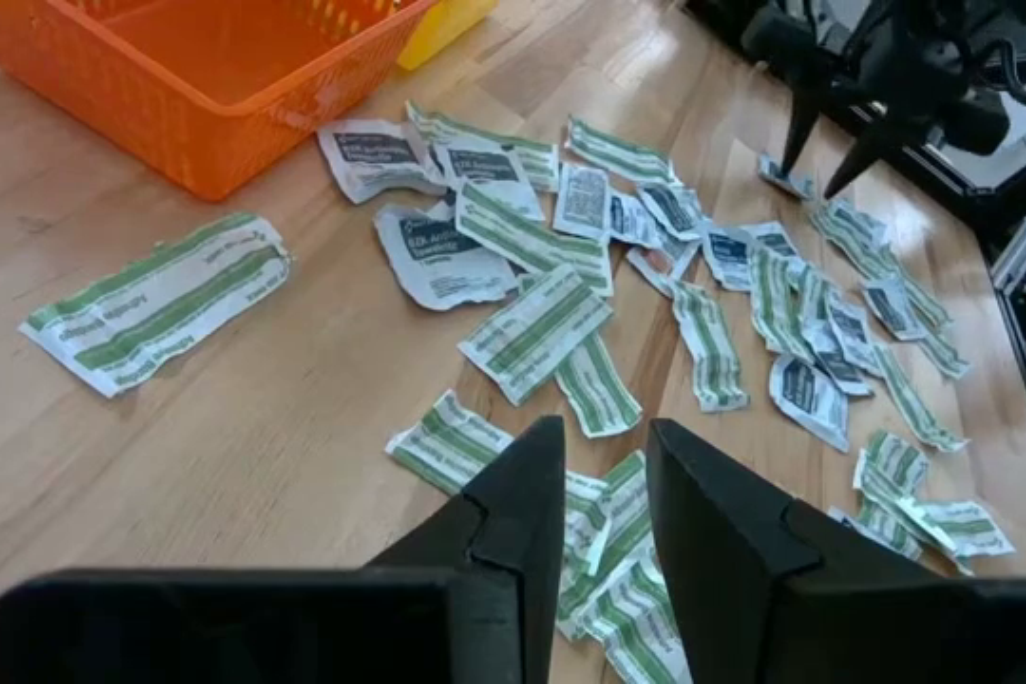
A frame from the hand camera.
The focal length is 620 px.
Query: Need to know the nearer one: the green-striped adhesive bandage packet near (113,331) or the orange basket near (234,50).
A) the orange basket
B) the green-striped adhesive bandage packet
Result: B) the green-striped adhesive bandage packet
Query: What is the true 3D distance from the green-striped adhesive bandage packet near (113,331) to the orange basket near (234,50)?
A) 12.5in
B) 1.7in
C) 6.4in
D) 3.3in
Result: C) 6.4in
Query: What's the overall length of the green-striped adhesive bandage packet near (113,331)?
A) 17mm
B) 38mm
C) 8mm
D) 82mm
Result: D) 82mm
